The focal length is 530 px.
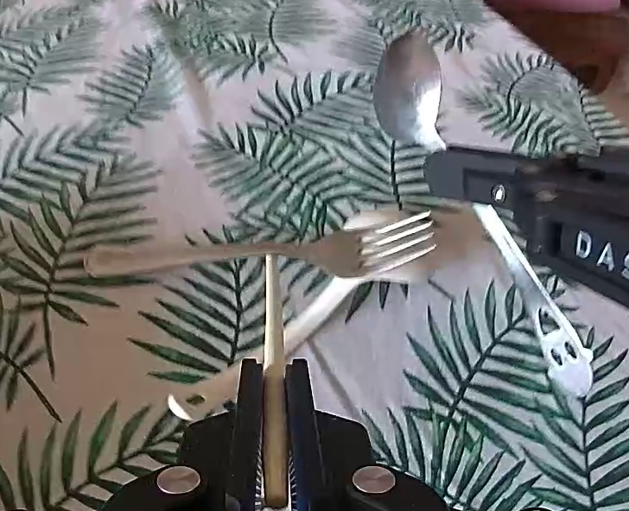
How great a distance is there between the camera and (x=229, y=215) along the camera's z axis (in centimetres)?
29.5

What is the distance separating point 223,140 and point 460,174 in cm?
18.8

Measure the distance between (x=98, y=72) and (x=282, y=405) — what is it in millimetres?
351

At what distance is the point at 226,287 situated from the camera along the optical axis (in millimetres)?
267

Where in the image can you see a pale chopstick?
[273, 347]

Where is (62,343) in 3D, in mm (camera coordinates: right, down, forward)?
(-121, 43, 234)

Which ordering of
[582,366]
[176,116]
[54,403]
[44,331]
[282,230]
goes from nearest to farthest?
[582,366] → [54,403] → [44,331] → [282,230] → [176,116]

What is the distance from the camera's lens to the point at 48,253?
0.264 meters

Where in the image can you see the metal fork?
(276, 253)

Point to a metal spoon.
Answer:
(413,97)

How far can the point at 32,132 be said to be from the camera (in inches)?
12.71

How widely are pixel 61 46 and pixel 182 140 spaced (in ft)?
0.580

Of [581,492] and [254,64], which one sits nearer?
[581,492]

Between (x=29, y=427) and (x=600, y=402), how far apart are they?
283mm

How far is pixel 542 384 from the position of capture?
25.1 cm

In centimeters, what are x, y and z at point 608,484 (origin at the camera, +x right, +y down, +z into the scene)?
(14.8, 11.4, 21.8)

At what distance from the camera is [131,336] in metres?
0.242

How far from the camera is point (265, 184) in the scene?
0.313m

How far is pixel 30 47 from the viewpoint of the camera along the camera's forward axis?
391mm

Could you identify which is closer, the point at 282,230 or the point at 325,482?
the point at 325,482
